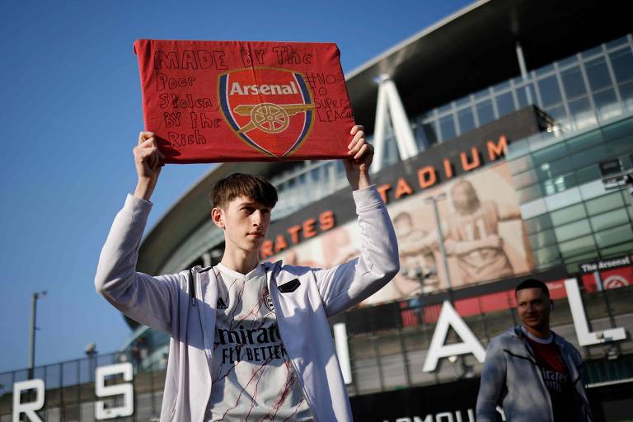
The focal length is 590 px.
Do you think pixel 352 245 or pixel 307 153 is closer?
pixel 307 153

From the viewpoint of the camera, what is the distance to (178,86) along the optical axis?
10.2 ft

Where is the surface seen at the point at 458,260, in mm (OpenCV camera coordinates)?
(7030, 2425, 29344)

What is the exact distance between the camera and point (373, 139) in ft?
140

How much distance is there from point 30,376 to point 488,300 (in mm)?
12672

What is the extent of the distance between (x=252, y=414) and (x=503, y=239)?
1069 inches

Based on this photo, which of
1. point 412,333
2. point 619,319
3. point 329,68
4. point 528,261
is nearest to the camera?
point 329,68

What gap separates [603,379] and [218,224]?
11.1 meters

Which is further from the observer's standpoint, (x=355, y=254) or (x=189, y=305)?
(x=355, y=254)

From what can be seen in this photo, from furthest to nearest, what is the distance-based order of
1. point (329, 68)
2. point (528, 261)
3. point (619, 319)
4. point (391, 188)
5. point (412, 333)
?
1. point (391, 188)
2. point (528, 261)
3. point (412, 333)
4. point (619, 319)
5. point (329, 68)

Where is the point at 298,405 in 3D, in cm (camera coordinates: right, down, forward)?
(-8, 83, 252)

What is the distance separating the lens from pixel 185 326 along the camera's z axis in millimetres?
2691

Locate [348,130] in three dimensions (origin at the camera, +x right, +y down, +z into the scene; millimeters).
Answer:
(171, -434, 3207)

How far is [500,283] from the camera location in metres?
20.9

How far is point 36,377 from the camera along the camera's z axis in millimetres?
16625

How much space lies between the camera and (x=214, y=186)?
3080 millimetres

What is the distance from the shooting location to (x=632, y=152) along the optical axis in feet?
81.3

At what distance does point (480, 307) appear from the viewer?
557 inches

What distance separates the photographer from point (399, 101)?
36.6 meters

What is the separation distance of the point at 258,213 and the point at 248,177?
24 cm

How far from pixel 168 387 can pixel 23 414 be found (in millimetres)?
16165

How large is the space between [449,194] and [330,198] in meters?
8.99

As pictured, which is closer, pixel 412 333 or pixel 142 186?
pixel 142 186
